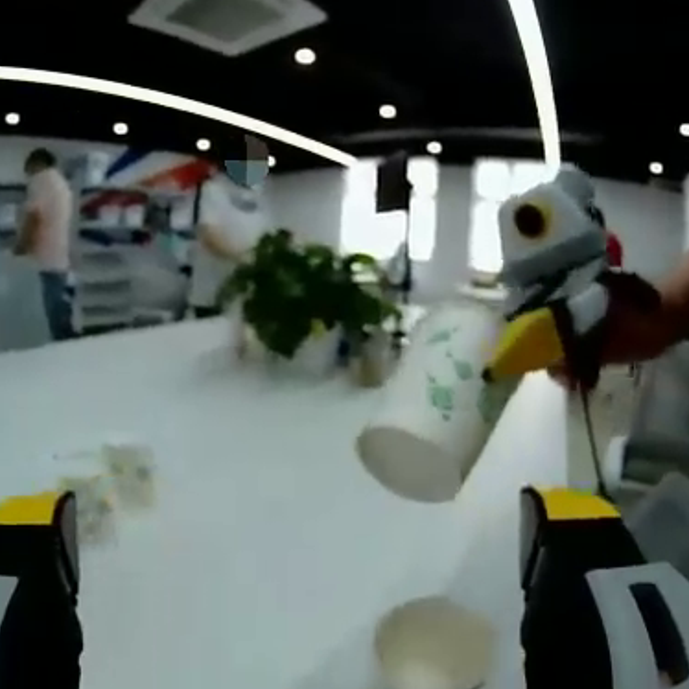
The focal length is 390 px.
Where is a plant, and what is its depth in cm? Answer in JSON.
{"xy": [295, 290], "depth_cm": 75.6}
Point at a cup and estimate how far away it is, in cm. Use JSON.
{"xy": [422, 443], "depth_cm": 15.0}
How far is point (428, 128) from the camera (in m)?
4.34
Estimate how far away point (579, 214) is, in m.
0.20
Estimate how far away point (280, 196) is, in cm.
650.9
